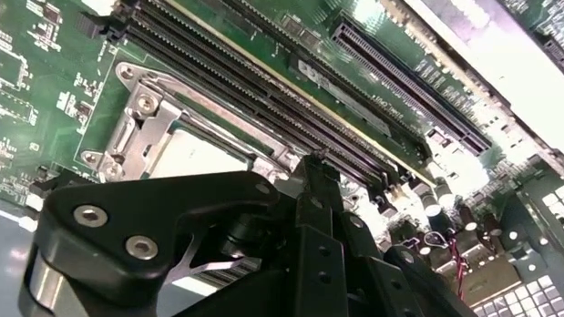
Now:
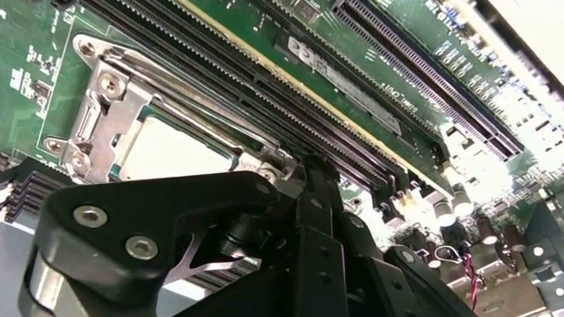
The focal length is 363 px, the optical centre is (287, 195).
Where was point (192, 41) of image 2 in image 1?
[217, 65]
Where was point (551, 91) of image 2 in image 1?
[491, 96]
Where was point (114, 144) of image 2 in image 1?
[145, 154]
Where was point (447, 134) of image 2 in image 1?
[429, 135]
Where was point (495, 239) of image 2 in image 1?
[475, 225]
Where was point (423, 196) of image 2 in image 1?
[411, 188]
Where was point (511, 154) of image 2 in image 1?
[482, 150]
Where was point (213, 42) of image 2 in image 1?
[234, 65]
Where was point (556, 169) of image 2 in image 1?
[521, 162]
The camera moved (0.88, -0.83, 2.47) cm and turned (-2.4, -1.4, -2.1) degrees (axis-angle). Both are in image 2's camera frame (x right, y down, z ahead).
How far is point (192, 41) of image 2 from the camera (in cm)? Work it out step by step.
In image 1: (217, 65)
Lens distortion: small
Without the rotation = (217, 65) rotated by (2.4, 1.4, 2.1) degrees = (230, 46)
Disparity in x = 230 - 192 = 38 px
Pixels from centre = 230 - 287 = -57 px
Depth = (focal length × move right - pixels from centre × move ahead) / disparity = (363 × 0.88 - (-57) × 2.47) / 38 = (319.44 - (-140.79)) / 38 = 460.23 / 38 = 12.1 cm
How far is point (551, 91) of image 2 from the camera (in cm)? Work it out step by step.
In image 1: (491, 96)
Lens distortion: small
Without the rotation = (491, 96) rotated by (2.4, 1.4, 2.1) degrees = (509, 86)
Disparity in x = 509 - 551 = -42 px
Pixels from centre = 509 - 287 = 222 px
Depth = (focal length × move right - pixels from centre × move ahead) / disparity = (363 × 0.88 - 222 × 2.47) / (-42) = (319.44 - 548.34) / (-42) = -228.9 / (-42) = 5.5 cm
